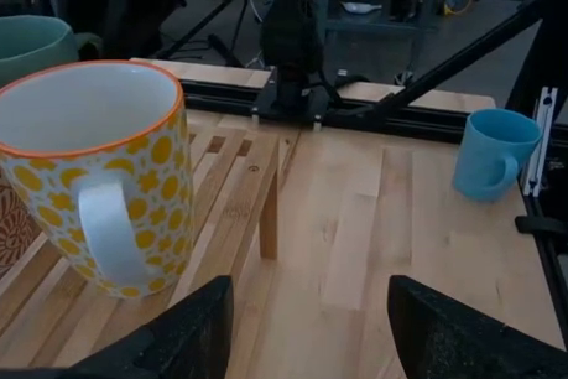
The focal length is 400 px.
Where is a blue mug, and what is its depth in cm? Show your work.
Pixel: (498, 160)
Endpoints: (485, 201), (508, 111)
Apparent span = √((508 − 485)² + (201 − 111)²) = 93 px
Actual span ≈ 12.1 cm
Distance from the camera = focal length × actual span ÷ apparent span = 400 × 12.1 ÷ 93 = 52.0 cm
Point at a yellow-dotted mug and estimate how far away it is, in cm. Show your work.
Pixel: (83, 124)
Endpoints: (74, 63), (102, 284)
Apparent span = √((102 − 74)² + (284 − 63)²) = 223 px
Actual span ≈ 11.3 cm
Distance from the camera = focal length × actual span ÷ apparent span = 400 × 11.3 ÷ 223 = 20.3 cm
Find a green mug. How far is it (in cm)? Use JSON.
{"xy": [3, 47], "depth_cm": 28.1}
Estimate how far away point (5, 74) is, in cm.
24.2
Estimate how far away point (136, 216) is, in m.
0.178
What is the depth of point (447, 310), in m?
0.082
